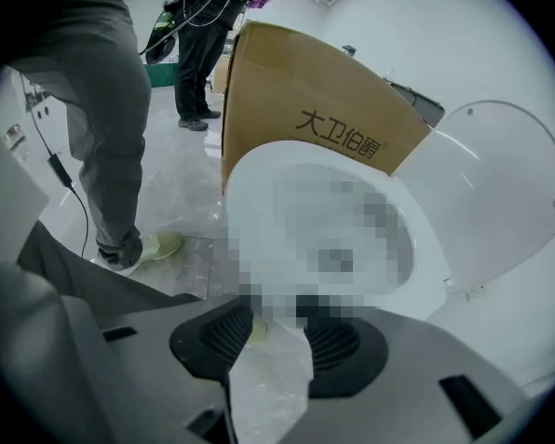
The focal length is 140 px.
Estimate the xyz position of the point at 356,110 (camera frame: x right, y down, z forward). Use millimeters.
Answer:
(251, -362, 350)

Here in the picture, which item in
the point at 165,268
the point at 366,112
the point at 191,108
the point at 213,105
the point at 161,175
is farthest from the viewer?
the point at 213,105

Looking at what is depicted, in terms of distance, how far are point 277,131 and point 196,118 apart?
1.038 m

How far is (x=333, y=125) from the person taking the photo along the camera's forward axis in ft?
1.310

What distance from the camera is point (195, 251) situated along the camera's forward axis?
0.475 m

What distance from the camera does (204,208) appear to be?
23.09 inches

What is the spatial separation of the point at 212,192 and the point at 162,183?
284 mm

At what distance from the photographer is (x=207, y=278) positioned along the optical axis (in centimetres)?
43.6

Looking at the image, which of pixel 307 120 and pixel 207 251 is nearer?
pixel 307 120

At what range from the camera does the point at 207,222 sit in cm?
55.3

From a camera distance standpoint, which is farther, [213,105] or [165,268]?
[213,105]

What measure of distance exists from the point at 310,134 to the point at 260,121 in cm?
17.1

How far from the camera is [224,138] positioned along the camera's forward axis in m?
0.428

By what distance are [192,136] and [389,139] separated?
1.226m

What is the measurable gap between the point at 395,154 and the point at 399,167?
24.6 centimetres

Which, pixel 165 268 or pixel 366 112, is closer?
pixel 366 112

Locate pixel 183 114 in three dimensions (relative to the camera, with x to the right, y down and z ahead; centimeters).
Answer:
(-77.3, -89.7, 87.6)

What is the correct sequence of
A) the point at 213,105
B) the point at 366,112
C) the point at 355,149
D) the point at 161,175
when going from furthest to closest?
the point at 213,105 → the point at 161,175 → the point at 355,149 → the point at 366,112

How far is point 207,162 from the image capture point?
2.493ft

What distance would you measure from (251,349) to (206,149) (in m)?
1.101

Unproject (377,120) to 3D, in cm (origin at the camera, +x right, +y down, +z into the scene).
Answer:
(34.6, -35.6, 36.7)

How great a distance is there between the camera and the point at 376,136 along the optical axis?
16.37 inches

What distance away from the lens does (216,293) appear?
16.42 inches
